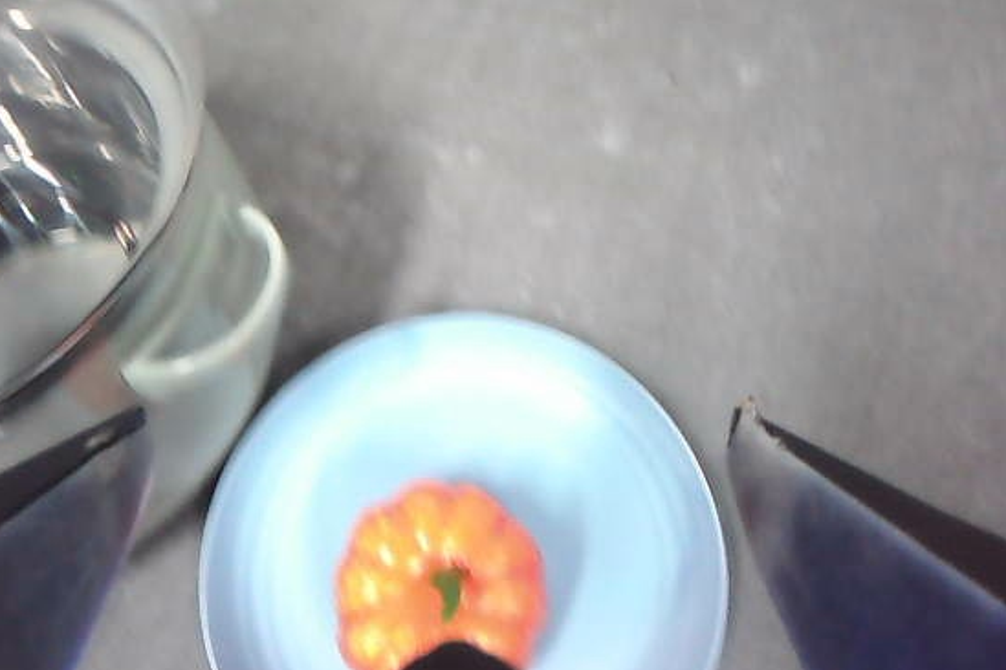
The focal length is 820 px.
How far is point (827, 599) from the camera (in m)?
0.104
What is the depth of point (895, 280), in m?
0.387
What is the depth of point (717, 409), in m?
0.363
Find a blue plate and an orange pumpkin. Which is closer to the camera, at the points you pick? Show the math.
Blue plate: at (508, 405), depth ~ 36.4 cm
Orange pumpkin: at (438, 566), depth ~ 28.1 cm
Compare the depths: 28.1 < 36.4
Closer: orange pumpkin
